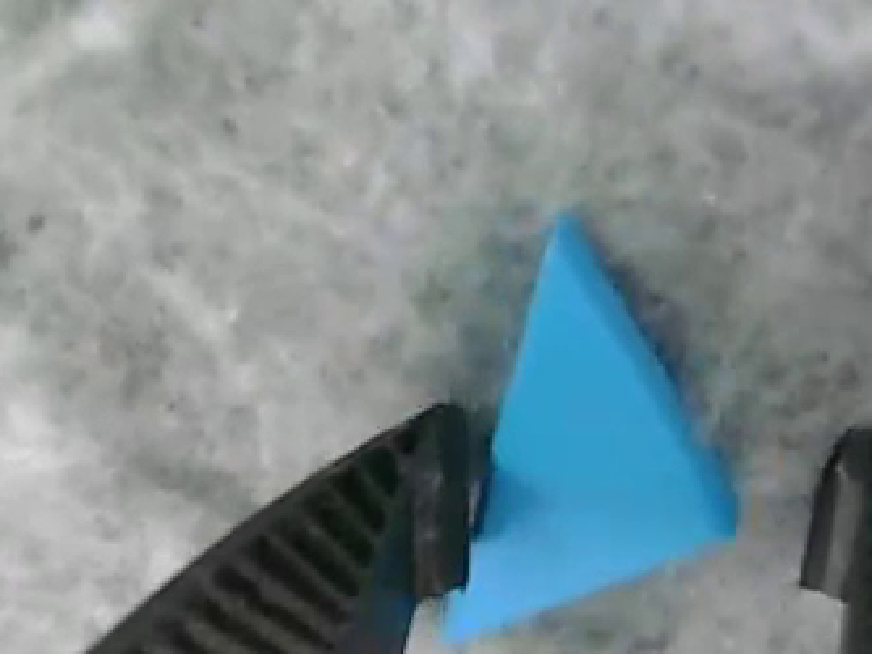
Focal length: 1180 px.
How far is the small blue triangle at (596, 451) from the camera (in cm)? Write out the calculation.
Real span ≈ 2.5 cm
Edge pixels: (497, 424), (734, 489)
Span in the image = √((734 − 497)² + (489 − 424)²) = 246 px
Depth = focal length × real span / span in the image = 1180 × 2.5 / 246 = 12.0 cm
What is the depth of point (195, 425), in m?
0.119
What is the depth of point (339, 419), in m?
0.118
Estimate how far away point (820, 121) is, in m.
0.104
